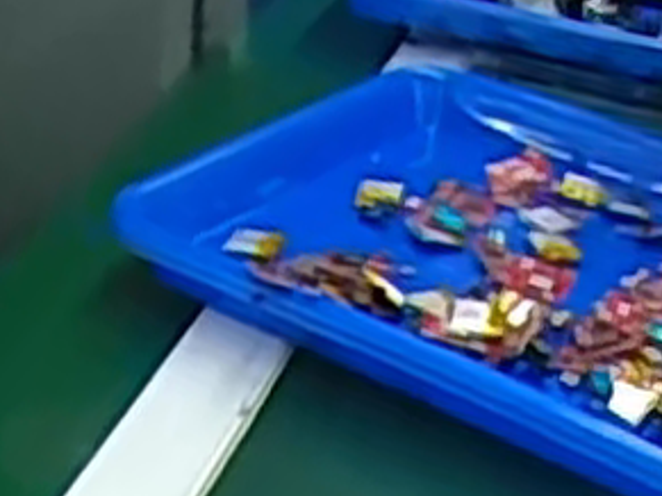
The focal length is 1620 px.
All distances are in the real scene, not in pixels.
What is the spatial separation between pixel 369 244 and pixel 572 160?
0.129 metres

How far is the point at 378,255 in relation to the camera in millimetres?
668

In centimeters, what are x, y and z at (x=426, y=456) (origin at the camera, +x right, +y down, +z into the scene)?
(3.4, 7.5, 58.0)

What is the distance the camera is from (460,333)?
1.979 ft

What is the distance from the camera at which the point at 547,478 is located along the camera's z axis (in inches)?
22.20

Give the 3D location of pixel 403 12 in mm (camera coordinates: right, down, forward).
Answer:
(40, -129, 895)

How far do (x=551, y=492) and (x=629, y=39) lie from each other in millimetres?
381

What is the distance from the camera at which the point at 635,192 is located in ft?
2.411

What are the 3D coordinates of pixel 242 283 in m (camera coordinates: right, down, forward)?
(-0.033, 0.013, 0.593)

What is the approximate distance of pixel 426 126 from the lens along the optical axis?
786mm

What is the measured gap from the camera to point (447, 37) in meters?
0.911

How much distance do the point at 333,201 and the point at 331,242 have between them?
3.7 centimetres

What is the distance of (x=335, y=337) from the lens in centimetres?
58.0

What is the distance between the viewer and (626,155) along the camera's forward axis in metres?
0.762

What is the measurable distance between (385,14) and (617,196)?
22.6 centimetres

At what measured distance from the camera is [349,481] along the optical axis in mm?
561

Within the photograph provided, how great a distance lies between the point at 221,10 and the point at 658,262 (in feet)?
4.358

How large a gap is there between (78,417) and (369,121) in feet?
0.795
